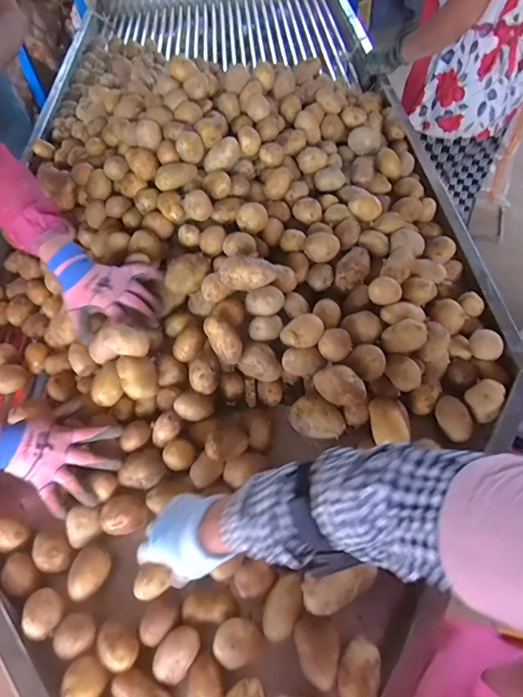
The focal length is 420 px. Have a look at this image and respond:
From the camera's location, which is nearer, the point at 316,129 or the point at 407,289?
the point at 407,289

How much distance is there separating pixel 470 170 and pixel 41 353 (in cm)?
139.9

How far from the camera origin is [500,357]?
0.66 m

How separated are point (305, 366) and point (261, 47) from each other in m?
1.37

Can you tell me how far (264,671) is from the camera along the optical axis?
19.22 inches

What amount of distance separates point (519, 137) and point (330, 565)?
179.3 cm

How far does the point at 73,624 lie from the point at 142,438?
0.23 metres

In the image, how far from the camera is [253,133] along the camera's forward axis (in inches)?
31.85

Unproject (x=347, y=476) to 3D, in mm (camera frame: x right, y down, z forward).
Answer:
(73, 108, 351)

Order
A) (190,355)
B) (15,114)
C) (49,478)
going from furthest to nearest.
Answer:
(15,114)
(190,355)
(49,478)

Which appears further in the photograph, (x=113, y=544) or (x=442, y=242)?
(x=442, y=242)

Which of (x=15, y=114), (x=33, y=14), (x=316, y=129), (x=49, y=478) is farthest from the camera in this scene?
(x=33, y=14)

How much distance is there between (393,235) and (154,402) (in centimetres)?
49.1

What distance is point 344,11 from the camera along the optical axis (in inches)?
57.47

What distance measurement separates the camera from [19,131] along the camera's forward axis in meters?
1.14

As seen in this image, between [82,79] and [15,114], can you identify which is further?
[82,79]

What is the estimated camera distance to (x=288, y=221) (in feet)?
2.65

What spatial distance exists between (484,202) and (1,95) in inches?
75.08

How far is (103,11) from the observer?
163.5 centimetres

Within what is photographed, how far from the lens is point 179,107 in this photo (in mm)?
813

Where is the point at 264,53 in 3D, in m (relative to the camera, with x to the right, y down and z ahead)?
(0.009, -1.019, 1.436)

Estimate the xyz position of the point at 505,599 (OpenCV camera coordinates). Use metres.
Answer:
(0.129, 0.133, 0.221)

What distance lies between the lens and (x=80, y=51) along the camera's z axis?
1.41m
